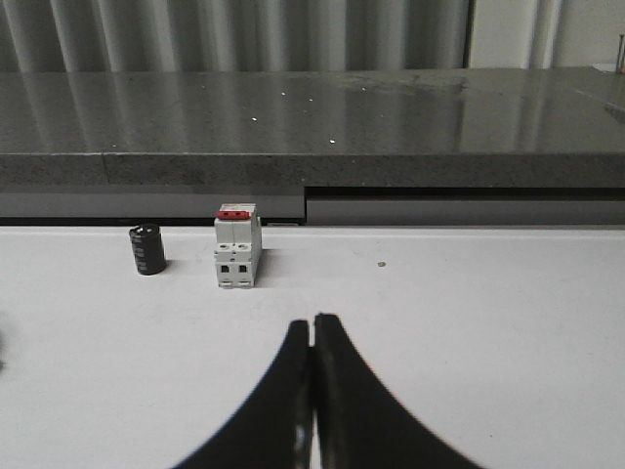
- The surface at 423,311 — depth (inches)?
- approx. 17.3 inches
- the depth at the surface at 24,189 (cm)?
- approx. 59.1 centimetres
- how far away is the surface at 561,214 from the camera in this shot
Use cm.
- approx. 58.2 centimetres
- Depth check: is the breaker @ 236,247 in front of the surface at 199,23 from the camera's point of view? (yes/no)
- yes
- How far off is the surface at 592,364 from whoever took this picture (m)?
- approx. 0.375 metres
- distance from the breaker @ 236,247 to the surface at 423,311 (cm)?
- approx. 18.4 centimetres
